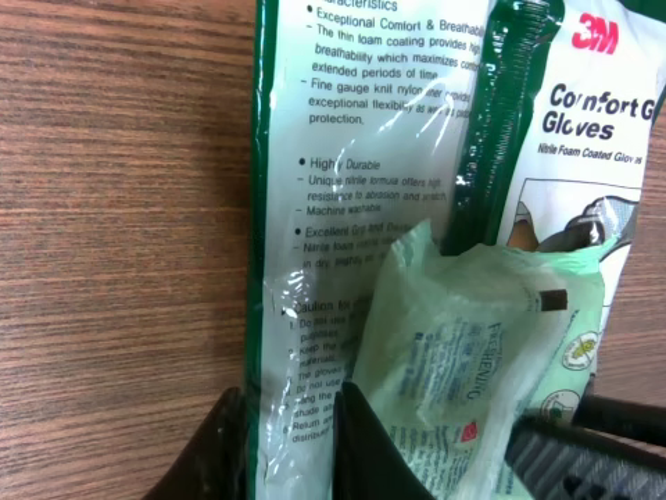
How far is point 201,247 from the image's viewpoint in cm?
10.5

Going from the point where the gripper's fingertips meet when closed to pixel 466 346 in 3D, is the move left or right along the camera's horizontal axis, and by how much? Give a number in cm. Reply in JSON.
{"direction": "right", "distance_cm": 4.3}

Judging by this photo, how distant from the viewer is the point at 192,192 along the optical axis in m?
0.101

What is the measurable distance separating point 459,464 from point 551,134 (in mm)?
95

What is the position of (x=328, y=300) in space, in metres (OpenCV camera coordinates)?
(-0.002, 0.013, 0.114)

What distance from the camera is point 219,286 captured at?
110mm

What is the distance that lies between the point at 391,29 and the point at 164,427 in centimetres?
11.1

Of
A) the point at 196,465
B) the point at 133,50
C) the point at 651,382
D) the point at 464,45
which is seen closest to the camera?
the point at 196,465

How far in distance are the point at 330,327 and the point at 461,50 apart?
7.4cm

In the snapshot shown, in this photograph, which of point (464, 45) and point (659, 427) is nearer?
point (464, 45)

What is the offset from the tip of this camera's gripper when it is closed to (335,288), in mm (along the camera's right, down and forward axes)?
(10, -24, 20)

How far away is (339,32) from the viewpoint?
9.6 centimetres

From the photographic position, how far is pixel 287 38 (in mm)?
92

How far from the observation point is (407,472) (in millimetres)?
67

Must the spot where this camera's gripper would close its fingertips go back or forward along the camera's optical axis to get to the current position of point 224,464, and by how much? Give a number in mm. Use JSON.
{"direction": "back", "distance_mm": 22}

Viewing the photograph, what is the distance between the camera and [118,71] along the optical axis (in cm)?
8.8

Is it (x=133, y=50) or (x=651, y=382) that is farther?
(x=651, y=382)

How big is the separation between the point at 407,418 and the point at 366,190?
60 millimetres

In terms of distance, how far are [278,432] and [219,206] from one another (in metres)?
0.061

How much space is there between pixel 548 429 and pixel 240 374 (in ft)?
0.286

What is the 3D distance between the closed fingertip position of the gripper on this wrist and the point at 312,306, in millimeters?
27

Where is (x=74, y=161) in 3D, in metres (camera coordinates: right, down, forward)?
(-0.054, -0.018, 0.088)

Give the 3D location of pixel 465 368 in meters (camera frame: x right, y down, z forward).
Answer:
(0.034, 0.030, 0.118)

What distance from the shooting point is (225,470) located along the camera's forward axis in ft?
0.237

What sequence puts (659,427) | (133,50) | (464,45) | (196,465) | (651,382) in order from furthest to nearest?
(651,382), (659,427), (464,45), (133,50), (196,465)

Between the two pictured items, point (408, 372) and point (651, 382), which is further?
point (651, 382)

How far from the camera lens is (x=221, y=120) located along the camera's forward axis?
100 millimetres
